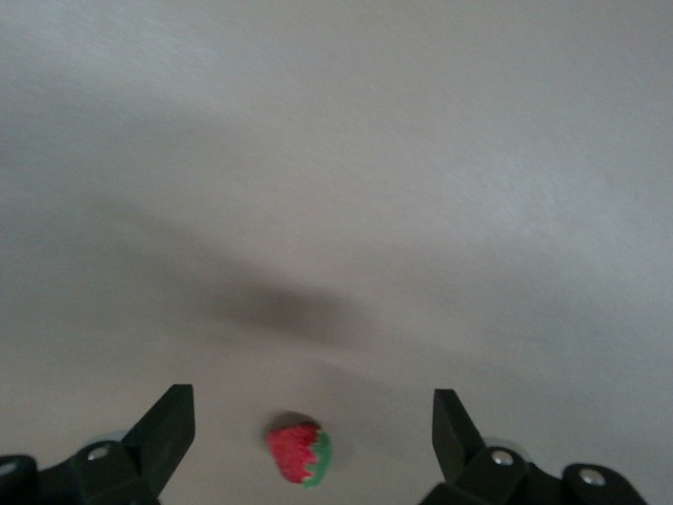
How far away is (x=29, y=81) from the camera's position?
0.612ft

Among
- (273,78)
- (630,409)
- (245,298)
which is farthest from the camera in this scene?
(630,409)

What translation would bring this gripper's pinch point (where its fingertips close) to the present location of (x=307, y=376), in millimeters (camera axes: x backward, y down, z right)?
(-60, 3, -7)

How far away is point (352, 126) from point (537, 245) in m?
0.114

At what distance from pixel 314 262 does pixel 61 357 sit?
0.145 metres

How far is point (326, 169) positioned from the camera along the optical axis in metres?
0.200

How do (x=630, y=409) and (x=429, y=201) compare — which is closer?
(x=429, y=201)

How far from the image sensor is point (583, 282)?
21.8 centimetres

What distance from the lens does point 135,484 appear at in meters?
0.086

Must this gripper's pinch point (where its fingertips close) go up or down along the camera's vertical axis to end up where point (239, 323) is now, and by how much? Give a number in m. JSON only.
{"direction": "up", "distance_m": 0.027}

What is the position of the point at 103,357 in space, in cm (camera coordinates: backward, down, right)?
(-21.7, 5.4, -12.7)

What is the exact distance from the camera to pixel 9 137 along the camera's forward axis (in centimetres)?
19.2

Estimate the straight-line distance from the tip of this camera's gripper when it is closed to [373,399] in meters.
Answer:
0.073

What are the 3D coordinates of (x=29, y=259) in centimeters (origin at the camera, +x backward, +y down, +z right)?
(-20.4, 0.1, -15.7)

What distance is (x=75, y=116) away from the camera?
0.191 m

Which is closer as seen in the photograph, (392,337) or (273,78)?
(273,78)

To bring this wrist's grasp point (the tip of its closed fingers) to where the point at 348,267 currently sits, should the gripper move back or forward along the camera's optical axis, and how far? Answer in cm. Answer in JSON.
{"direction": "forward", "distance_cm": 4.7}

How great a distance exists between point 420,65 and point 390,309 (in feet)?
0.400

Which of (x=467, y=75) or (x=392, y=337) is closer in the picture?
(x=467, y=75)

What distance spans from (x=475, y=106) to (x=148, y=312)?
0.642 ft

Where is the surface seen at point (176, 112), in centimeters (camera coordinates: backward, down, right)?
(-19.2, -6.9, -7.7)

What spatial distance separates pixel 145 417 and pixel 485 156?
0.182 meters

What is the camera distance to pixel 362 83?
0.192 m

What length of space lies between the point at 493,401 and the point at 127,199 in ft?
0.737

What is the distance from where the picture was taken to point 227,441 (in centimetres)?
23.1

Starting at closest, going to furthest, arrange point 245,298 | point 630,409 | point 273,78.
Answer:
point 273,78
point 245,298
point 630,409

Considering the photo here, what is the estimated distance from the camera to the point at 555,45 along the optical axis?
0.630 feet
